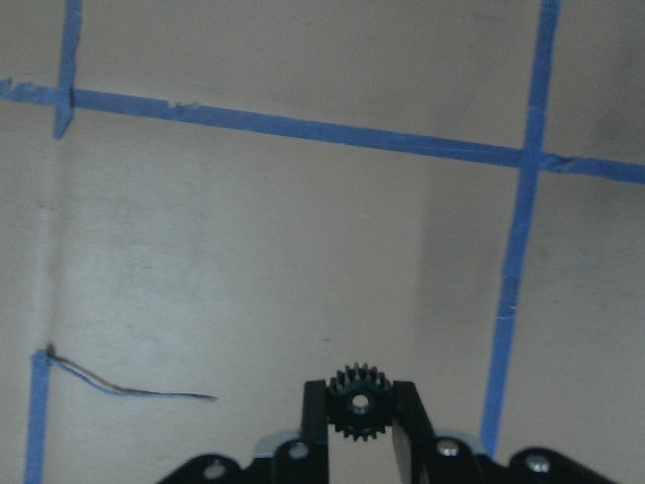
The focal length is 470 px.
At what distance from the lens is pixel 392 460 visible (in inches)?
4.29

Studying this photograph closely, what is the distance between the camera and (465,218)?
24.8 centimetres

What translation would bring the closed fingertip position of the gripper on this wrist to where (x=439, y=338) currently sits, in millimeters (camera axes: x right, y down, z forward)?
(50, -6, 93)

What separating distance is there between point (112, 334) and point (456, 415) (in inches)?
7.60

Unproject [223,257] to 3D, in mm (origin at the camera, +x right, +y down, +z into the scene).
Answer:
(-54, 8, 252)

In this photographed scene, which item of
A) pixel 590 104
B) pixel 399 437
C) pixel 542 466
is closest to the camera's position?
pixel 542 466

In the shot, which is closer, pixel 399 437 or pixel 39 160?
pixel 399 437

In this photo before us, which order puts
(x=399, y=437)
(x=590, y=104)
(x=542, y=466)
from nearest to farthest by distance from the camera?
1. (x=542, y=466)
2. (x=399, y=437)
3. (x=590, y=104)

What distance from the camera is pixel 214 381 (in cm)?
25.7

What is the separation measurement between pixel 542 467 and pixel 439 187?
0.17 m

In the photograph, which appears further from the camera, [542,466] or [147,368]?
[147,368]

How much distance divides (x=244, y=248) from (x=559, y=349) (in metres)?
0.18

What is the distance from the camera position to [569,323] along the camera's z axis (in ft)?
0.82

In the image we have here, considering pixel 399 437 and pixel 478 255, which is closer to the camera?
pixel 399 437

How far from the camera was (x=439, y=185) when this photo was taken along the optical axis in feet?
0.81

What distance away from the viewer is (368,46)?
243 millimetres

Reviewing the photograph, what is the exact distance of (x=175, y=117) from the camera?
24.7 centimetres

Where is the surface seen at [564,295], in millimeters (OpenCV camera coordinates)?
(129, 29, 251)

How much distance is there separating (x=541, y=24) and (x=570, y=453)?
230 millimetres

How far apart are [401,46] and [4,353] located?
0.27m

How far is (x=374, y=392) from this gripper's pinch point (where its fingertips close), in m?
0.02

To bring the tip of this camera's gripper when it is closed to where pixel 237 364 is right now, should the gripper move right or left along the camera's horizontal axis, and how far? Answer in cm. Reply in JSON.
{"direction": "left", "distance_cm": 5.9}

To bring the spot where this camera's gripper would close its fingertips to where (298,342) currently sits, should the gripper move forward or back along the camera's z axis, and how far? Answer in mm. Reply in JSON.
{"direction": "forward", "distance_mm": 95}

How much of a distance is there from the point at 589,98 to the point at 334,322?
0.18 metres

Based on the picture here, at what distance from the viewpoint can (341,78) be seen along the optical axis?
0.24 metres

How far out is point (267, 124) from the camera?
9.72 inches

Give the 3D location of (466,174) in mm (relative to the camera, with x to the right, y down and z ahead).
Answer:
(74, -35, 247)
